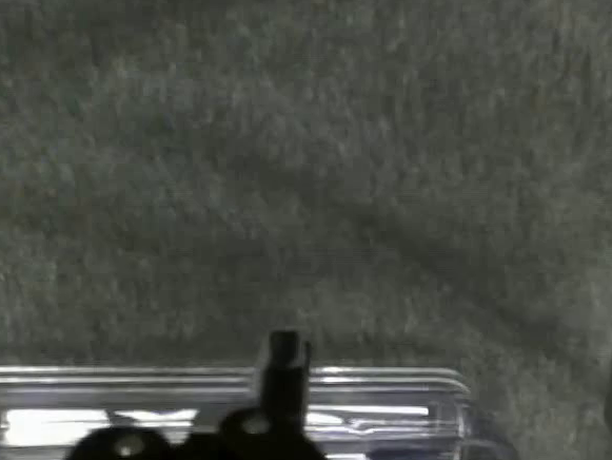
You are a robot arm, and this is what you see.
(1) Estimate, in the real 3D scene, the distance from point 212,312 to point 431,447. (in m) No need to be exact. Reply in plain English.
Solution: The distance of point 212,312 from point 431,447 is about 0.07 metres.
(2) Estimate, in the real 3D scene, the distance from point 190,401 to point 50,428. (in m) No need to be exact. Reply in plain English.
Solution: The distance of point 190,401 from point 50,428 is about 0.03 metres.
(3) Estimate, in the real 3D scene, the distance from point 351,169 to point 115,226. (in m) No need to be exact. Reply in plain English.
Solution: The distance of point 351,169 from point 115,226 is about 0.05 metres.
(4) What is the distance between the camera and point 431,447? (in m) No need to be exact. Reply in plain English.
Solution: The camera is separated from point 431,447 by 0.19 metres.
(5) Find the distance between point 212,312 and the camera. (in m) No need to be exact. Reply in plain English.
Solution: Seen from the camera, point 212,312 lies at a depth of 0.18 metres.
(6) depth from camera for point 190,401
(in m) No need to be exact. Reply in plain English.
Solution: The distance from the camera to point 190,401 comes out to 0.18 metres.
(7) What's the depth of point 351,169 in this frame? (in m) No need to be exact. Reply in plain English.
Solution: The camera sees point 351,169 at a depth of 0.17 metres.
(8) I'd like the distance from the camera to point 339,459. (in m) No need to be exact. Reply in plain English.
Solution: Point 339,459 is at a depth of 0.19 metres.
